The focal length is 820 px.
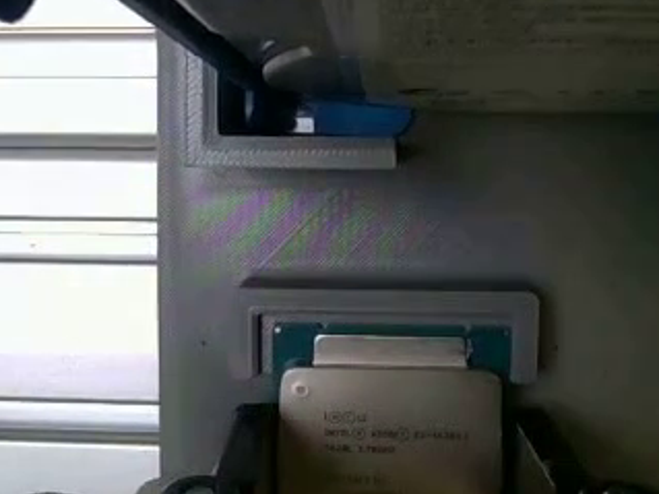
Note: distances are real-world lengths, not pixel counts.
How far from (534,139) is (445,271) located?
3.1 centimetres

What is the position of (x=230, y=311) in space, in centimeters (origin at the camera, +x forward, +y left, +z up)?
(15.5, 1.9, -1.2)

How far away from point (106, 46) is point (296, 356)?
0.075 meters

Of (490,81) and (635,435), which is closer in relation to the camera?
(490,81)

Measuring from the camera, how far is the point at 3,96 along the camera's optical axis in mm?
169

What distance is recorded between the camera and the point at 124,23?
0.540 ft

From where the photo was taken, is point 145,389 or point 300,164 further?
point 145,389

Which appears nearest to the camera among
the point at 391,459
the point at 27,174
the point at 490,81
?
the point at 490,81

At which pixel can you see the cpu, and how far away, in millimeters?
[387, 461], 149 millimeters

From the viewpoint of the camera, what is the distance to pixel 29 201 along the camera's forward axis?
0.171 meters

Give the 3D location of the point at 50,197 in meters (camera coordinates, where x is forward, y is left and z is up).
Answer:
(0.171, 0.059, 0.011)

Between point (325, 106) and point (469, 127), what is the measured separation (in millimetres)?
30

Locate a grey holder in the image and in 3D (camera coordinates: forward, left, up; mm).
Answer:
[387,309], at (153, -11, -11)

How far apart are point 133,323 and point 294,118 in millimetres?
57

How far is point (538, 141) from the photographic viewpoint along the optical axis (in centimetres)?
15.8

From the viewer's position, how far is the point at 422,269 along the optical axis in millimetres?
161

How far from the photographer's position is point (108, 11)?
0.165 metres

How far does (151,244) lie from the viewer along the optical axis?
0.560ft

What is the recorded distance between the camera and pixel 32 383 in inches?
6.93
